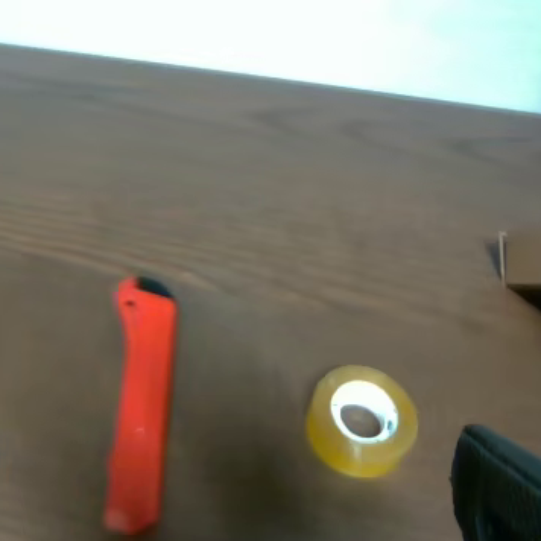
Input: If a level laser beam moves upward across the image from its bottom, which of the red box cutter or the yellow tape roll does it cross first?
Output: the yellow tape roll
Input: If this photo were printed on thin paper and held up to a light, would the red box cutter look to the right or left of the yellow tape roll when seen from the front?
Output: left
Input: A tool is carried from the yellow tape roll straight over to the red box cutter. Does it head right or left in the picture?
Output: left
Input: Rotating the picture 90 degrees counterclockwise, which would sit farther left, the yellow tape roll or the red box cutter?
Output: the red box cutter
